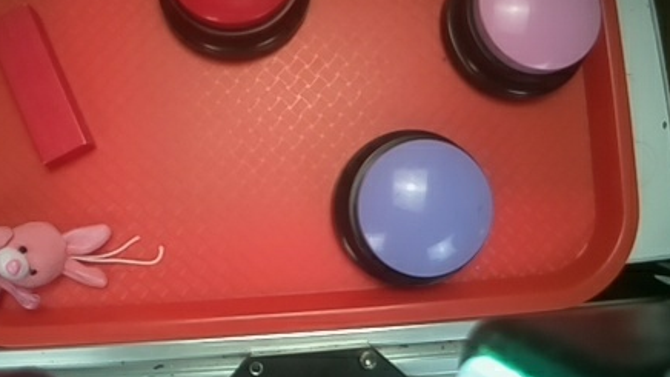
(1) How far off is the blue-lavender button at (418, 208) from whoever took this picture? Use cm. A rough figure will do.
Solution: 25 centimeters
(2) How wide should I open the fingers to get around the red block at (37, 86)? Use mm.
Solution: 30 millimeters
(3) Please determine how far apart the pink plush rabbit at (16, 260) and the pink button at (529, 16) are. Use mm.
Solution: 300 millimeters
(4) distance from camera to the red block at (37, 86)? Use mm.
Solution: 279 millimeters
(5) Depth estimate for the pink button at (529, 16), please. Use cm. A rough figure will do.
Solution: 27 centimeters
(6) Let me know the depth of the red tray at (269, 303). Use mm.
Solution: 282 millimeters
